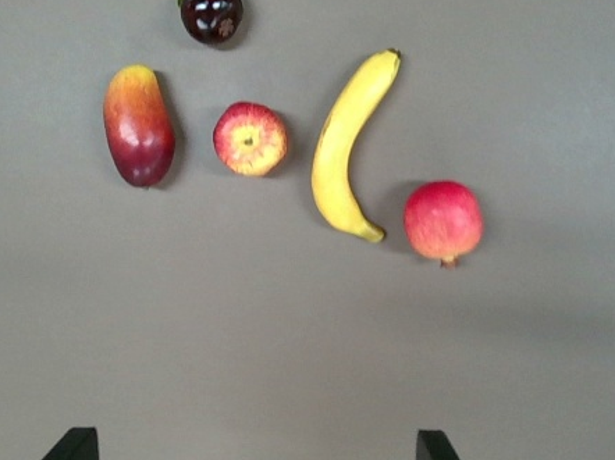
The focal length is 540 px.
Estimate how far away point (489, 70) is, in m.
0.54
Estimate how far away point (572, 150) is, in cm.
54.8
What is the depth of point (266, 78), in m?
0.56
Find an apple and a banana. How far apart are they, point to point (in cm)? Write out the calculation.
Apple: at (251, 141), depth ≈ 51.4 cm
Banana: at (372, 81), depth ≈ 52.1 cm
Difference across the image ≈ 13.1 cm
Depth difference = 52.1 - 51.4 = 0.7 cm
Total distance = √(difference across the image² + depth difference²) = √(13.1² + 0.7²) = 13.1 cm
